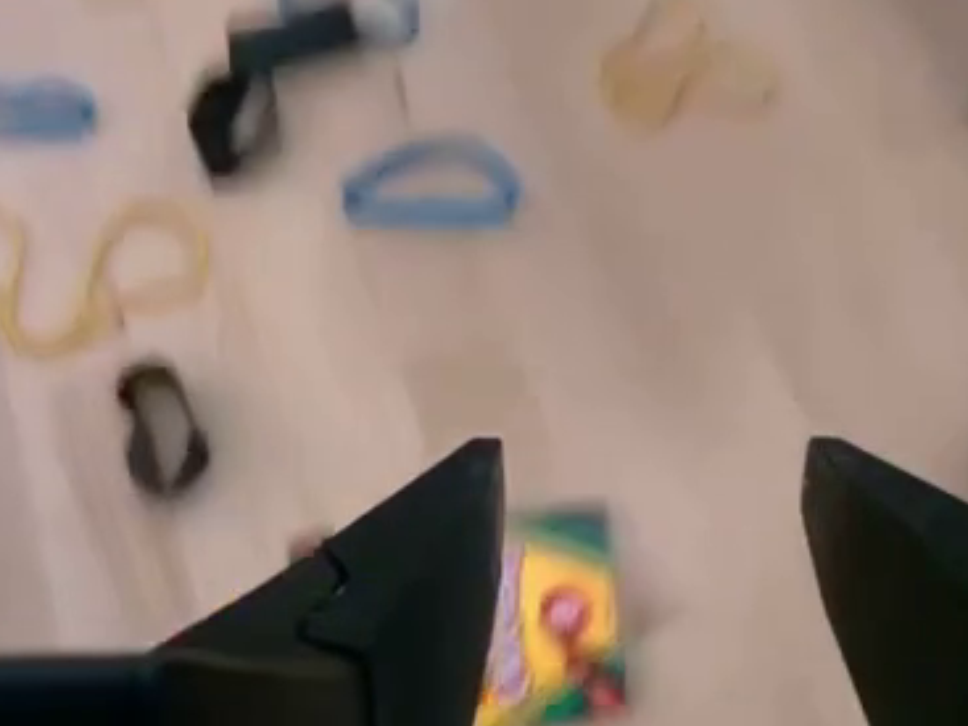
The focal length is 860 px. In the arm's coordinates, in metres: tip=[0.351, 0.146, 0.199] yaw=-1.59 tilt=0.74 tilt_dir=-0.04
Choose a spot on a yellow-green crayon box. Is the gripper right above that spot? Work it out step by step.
Yellow-green crayon box: at (555, 650)
Where the gripper would land: (605, 604)
Offset right in the image ≈ -0.018 m
Offset up in the image ≈ -0.015 m
Image right, in the arm's axes = (cos(yaw), sin(yaw)) = (cos(-1.59), sin(-1.59)) = (-0.019, -1.000)
Image up, in the arm's axes = (-sin(yaw), cos(yaw)) = (1.000, -0.019)
Move = offset right × image right + offset up × image up = -0.018 × (-0.019, -1.000) + (-0.015) × (1.000, -0.019) = (-0.015, 0.018) m
Target = tip + move = (0.351, 0.146) + (-0.015, 0.018) = (0.336, 0.164) m
Distance to move = √((-0.015)² + 0.018²) = 0.023 m
Lined up (within 0.02 m)? 0.023 ≥ 0.02, so no
